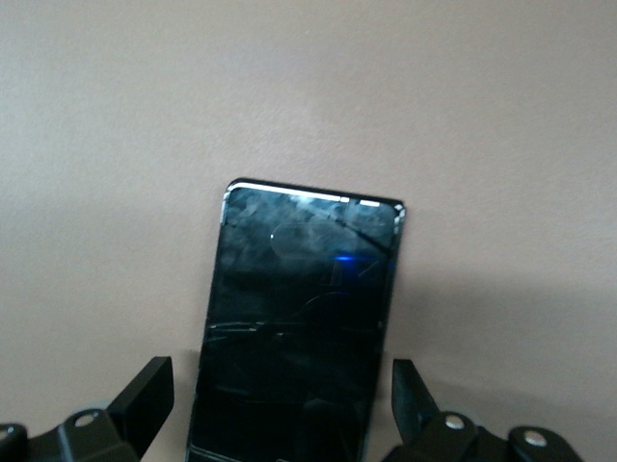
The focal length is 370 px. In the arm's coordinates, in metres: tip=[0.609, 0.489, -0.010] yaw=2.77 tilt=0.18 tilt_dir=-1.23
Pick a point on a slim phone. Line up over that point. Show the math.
Slim phone: at (300, 319)
Spot straight below the gripper: (286, 368)
Error right in the image ≈ 0.008 m
Error up in the image ≈ 0.024 m
Image right, in the arm's axes = (cos(yaw), sin(yaw)) = (cos(2.77), sin(2.77)) = (-0.932, 0.363)
Image up, in the arm's axes = (-sin(yaw), cos(yaw)) = (-0.363, -0.932)
Move = error right × image right + error up × image up = 0.008 × (-0.932, 0.363) + 0.024 × (-0.363, -0.932) = (-0.016, -0.019) m
Target = tip + move = (0.609, 0.489) + (-0.016, -0.019) = (0.593, 0.470) m
Length of the move = √((-0.016)² + (-0.019)²) = 0.025 m
Lined up before moving (within 0.02 m)? 0.025 ≥ 0.02, so no
